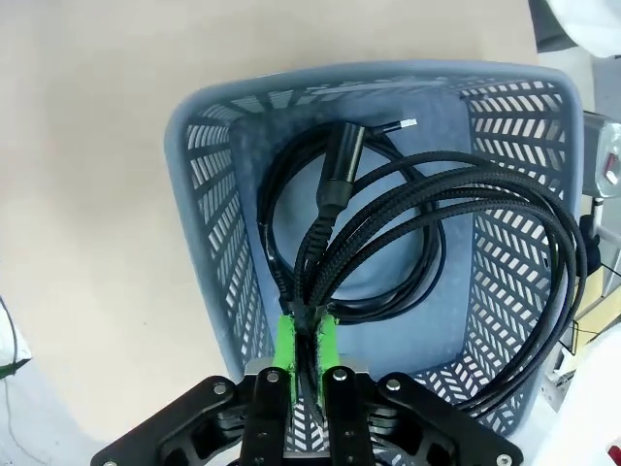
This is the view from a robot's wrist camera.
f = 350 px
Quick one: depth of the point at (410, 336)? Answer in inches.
Depth: 13.3 inches.
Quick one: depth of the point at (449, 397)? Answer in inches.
Depth: 12.3 inches.
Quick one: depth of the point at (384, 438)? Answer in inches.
Depth: 3.9 inches.
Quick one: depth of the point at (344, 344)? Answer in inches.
Depth: 13.0 inches.
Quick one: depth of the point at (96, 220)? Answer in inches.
Depth: 10.5 inches.
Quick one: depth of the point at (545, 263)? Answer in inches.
Depth: 8.1 inches.
